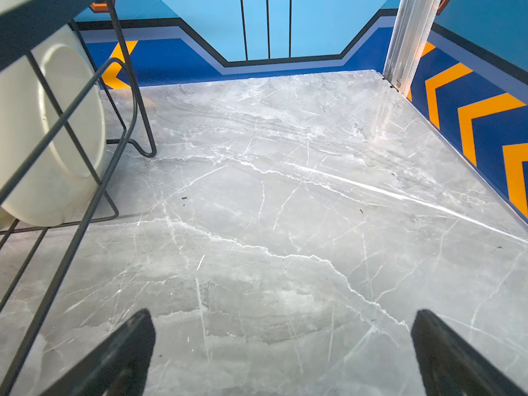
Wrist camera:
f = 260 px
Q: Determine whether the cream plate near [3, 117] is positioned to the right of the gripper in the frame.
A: No.
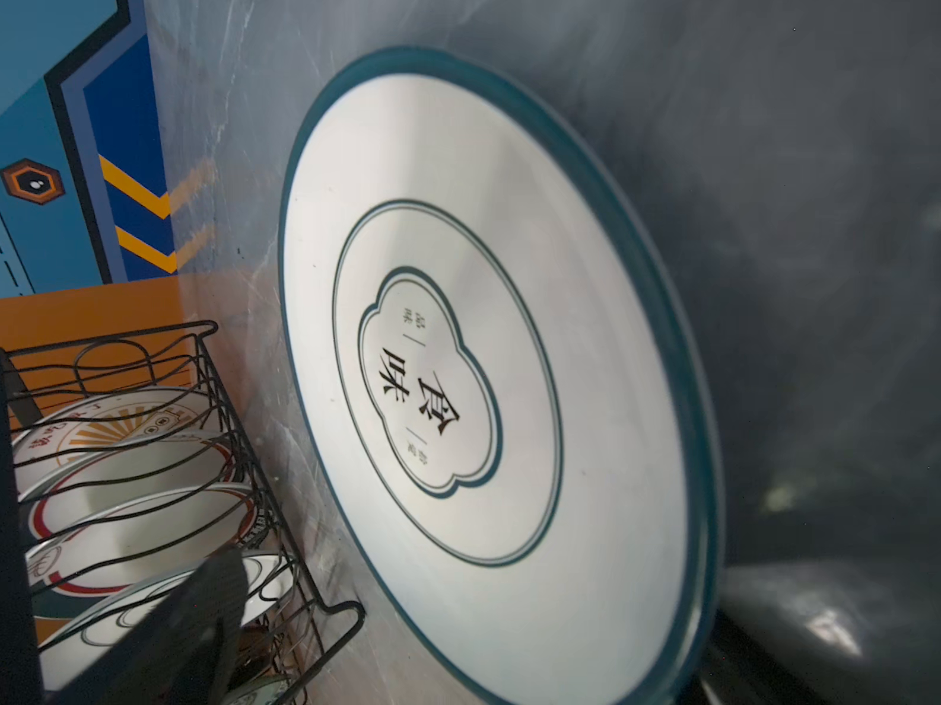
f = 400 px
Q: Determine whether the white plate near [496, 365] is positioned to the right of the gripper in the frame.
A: Yes.
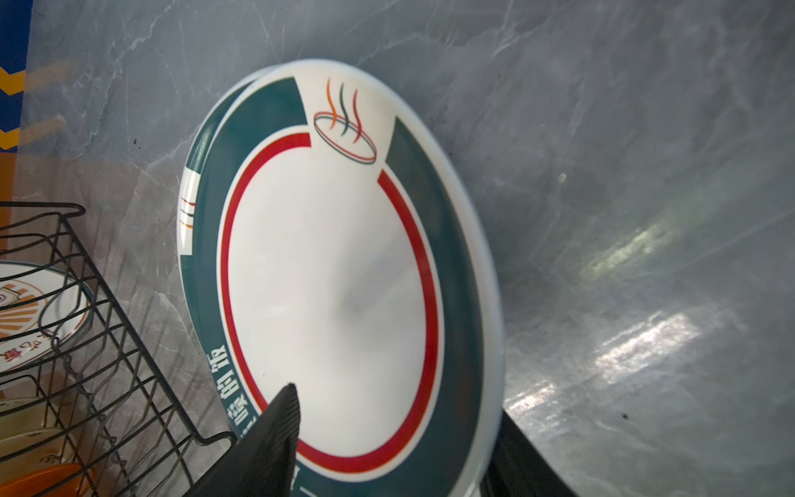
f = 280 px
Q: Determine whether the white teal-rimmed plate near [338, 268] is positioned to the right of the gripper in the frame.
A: No.
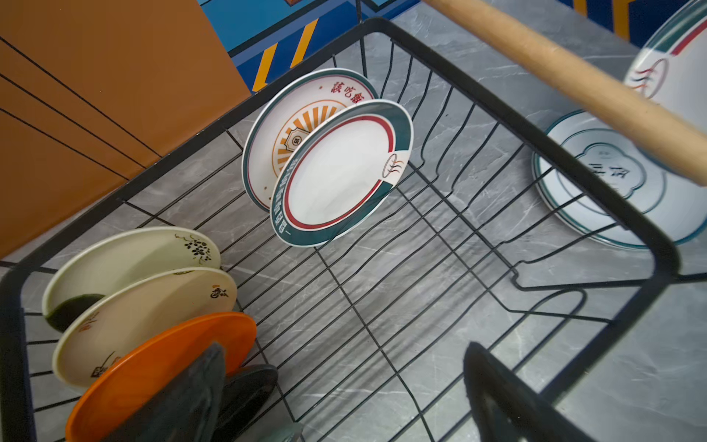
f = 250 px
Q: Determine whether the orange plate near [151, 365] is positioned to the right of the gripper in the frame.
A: No.
